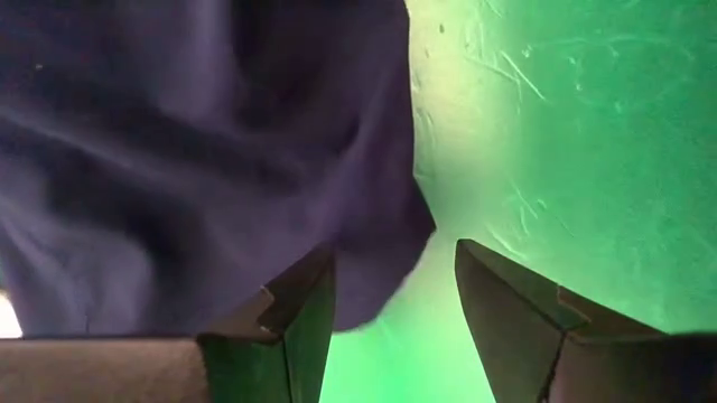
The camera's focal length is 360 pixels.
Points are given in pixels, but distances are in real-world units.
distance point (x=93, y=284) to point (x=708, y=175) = 23cm
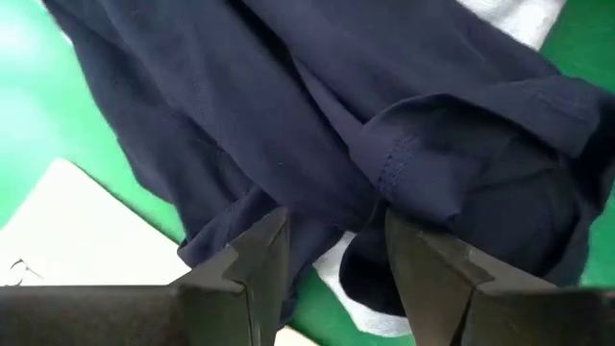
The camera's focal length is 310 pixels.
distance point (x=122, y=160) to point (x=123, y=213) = 4cm
